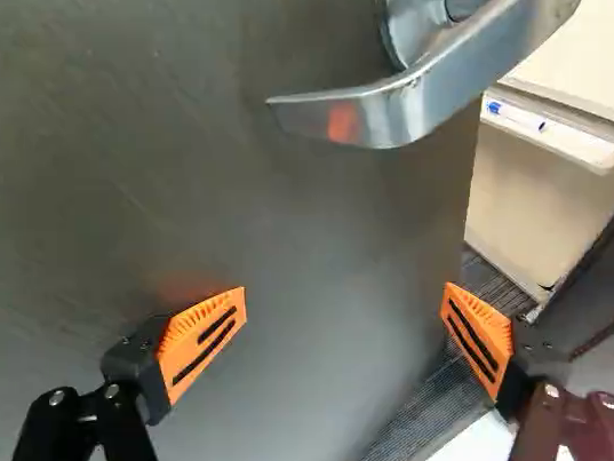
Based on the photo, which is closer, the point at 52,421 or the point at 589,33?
the point at 52,421

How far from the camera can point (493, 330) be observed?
124 mm

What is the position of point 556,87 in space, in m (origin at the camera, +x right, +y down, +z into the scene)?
(0.437, -0.252, 0.431)

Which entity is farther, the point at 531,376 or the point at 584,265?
the point at 584,265

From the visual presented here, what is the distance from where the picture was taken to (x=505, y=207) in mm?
824

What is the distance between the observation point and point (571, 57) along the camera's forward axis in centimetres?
39.0

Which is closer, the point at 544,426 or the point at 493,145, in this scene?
the point at 544,426

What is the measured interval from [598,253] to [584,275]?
0.113 ft

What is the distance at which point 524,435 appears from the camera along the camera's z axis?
0.082 meters

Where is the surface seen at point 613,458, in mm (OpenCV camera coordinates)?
(95, 71, 72)

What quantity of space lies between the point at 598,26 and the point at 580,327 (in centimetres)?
43.0

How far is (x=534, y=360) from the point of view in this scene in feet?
0.339

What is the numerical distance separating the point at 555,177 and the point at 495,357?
78.4cm

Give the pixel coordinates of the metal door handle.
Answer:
(422, 86)

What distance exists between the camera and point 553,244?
72.5 centimetres

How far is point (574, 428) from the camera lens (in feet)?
0.296

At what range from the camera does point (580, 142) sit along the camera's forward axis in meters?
0.412

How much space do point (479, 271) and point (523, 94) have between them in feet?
2.098
